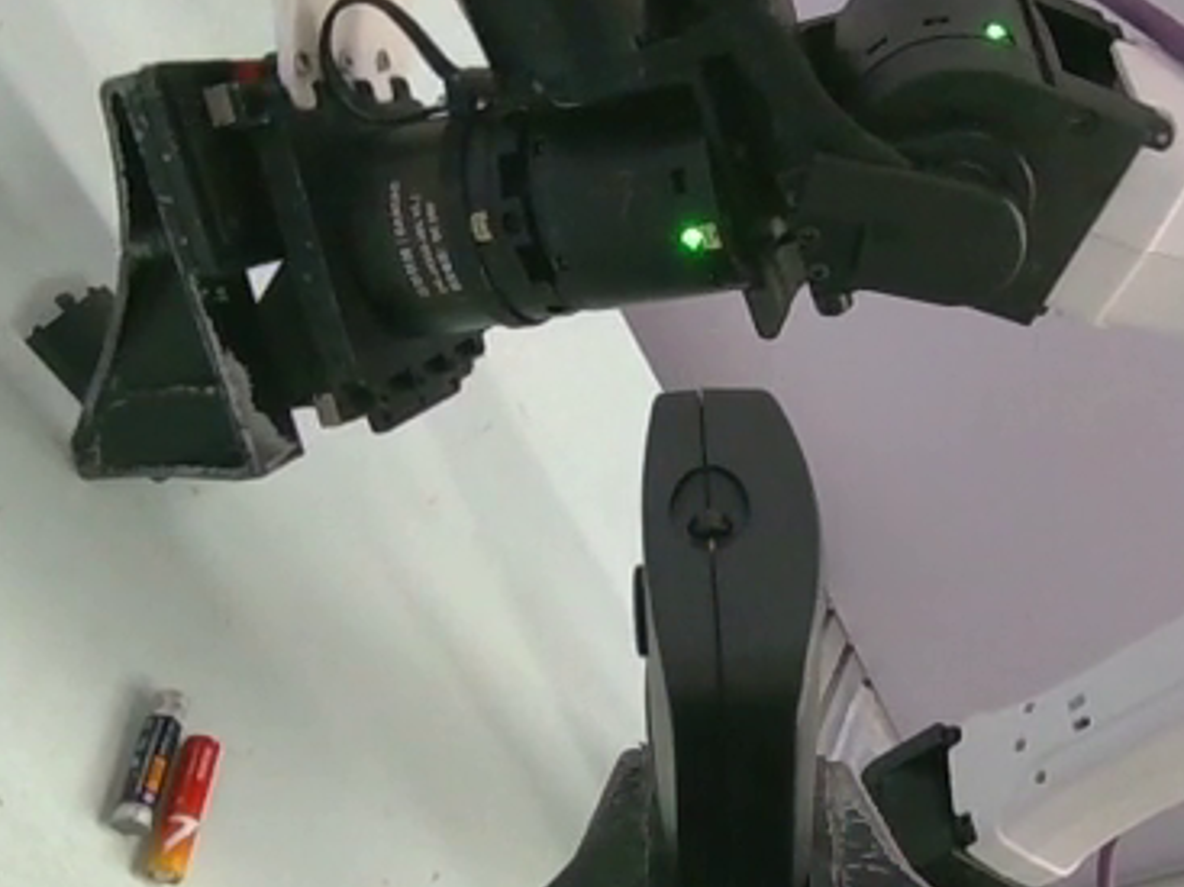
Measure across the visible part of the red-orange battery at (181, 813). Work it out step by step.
Actual size: about 4.4 cm
Edge pixels: (160, 883), (206, 735)
Size in the image = sqrt((206 - 160)^2 + (883 - 735)^2) = 155 px
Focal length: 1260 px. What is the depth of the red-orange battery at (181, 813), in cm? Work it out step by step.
Depth = focal length * actual size / size in the image = 1260 * 4.4 / 155 = 35.8 cm
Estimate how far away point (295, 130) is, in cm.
31.1
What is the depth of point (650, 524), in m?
0.099
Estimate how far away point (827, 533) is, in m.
0.853
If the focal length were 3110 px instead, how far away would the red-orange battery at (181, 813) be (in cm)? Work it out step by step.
Depth = focal length * actual size / size in the image = 3110 * 4.4 / 155 = 88.3 cm
